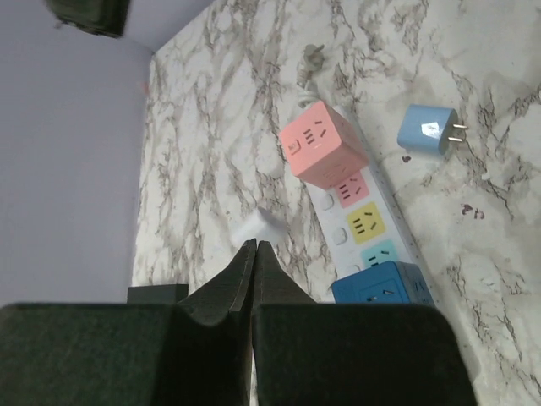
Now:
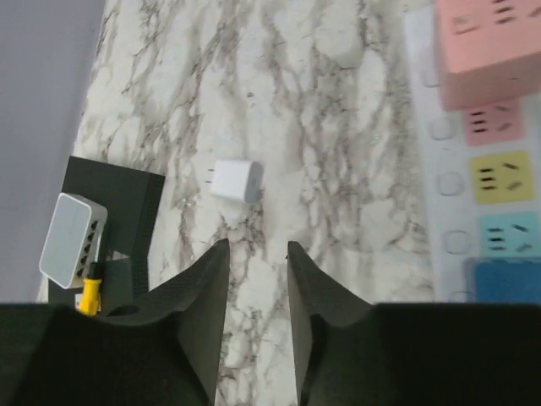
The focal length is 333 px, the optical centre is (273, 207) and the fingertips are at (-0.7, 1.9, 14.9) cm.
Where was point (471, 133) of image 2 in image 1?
[342, 199]
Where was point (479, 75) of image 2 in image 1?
[313, 171]
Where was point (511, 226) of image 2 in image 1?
[379, 252]
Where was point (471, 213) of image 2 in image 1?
[356, 252]
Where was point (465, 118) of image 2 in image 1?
[337, 191]
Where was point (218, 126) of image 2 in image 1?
[213, 239]
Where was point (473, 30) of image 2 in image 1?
[298, 151]
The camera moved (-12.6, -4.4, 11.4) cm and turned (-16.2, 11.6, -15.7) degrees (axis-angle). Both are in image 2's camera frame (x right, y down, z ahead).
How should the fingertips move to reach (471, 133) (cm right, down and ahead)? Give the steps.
Same point in image 1: (342, 199)
Lens distortion: small
Without the rotation = (342, 199) rotated by (16.2, -11.6, 15.7) degrees = (288, 114)
Parallax in x = 288 - 471 = -183 px
Pixels from centre = 288 - 273 = 15 px
Depth = (focal length * move right - pixels from centre * move ahead) / parallax = (333 * (-12.6) - 15 * 11.4) / (-183) = (-4195.8 - 171) / (-183) = -4366.8 / (-183) = 23.9 cm
Right of the camera ~ 14.4 cm
Down from the camera ~ -5.4 cm
Offset = (right, down, depth) - fingertips = (14.4, -5.4, 23.9) - (-0.7, 1.9, 14.9) = (15.1, -7.3, 9.0) cm
Between the fingers? no
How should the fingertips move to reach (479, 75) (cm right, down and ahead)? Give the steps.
Same point in image 1: (313, 171)
Lens distortion: small
Without the rotation = (313, 171) rotated by (16.2, -11.6, 15.7) degrees = (268, 75)
Parallax in x = 268 - 479 = -211 px
Pixels from centre = 268 - 273 = -5 px
Depth = (focal length * move right - pixels from centre * move ahead) / parallax = (333 * (-12.6) - (-5) * 11.4) / (-211) = (-4195.8 - (-57)) / (-211) = -4138.8 / (-211) = 19.6 cm
Right of the camera ~ 12.3 cm
Down from the camera ~ -7.9 cm
Offset = (right, down, depth) - fingertips = (12.3, -7.9, 19.6) - (-0.7, 1.9, 14.9) = (13.0, -9.8, 4.7) cm
Between the fingers? no
